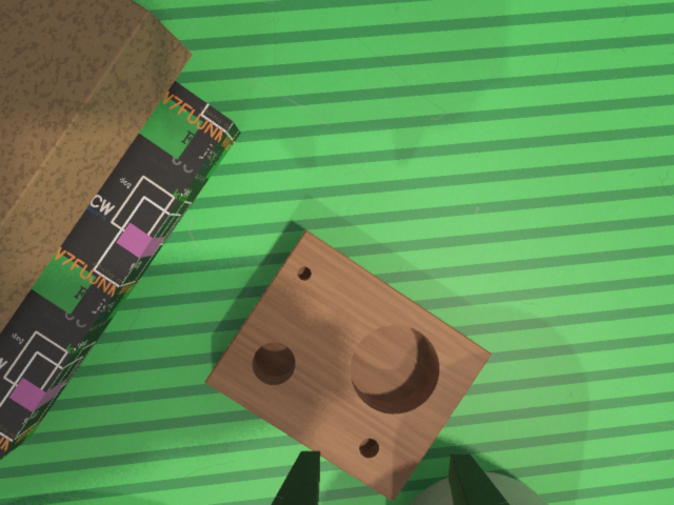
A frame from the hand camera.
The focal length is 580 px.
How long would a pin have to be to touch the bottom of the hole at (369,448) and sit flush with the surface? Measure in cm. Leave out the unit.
0.8
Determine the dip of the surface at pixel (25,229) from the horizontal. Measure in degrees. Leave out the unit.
68
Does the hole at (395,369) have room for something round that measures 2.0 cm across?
yes
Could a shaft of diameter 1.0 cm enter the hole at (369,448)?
no
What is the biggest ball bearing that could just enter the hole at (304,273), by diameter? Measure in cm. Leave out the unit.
0.5
